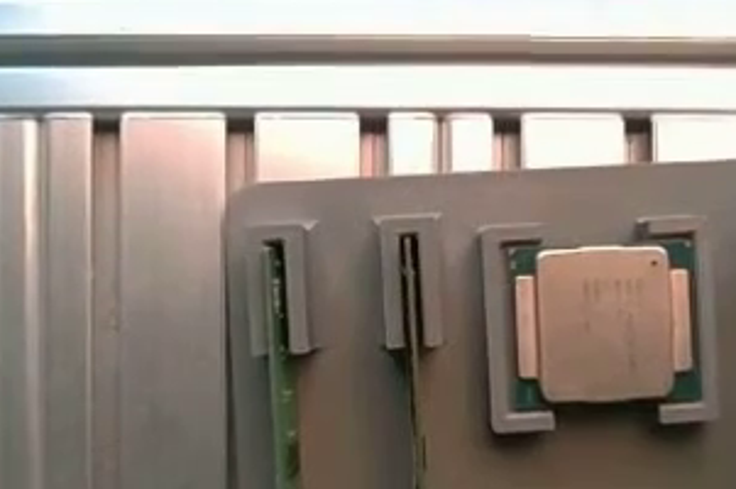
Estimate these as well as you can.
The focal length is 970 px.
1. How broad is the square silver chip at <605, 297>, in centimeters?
3.8 centimeters.
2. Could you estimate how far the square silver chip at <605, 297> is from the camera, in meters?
0.268 meters.
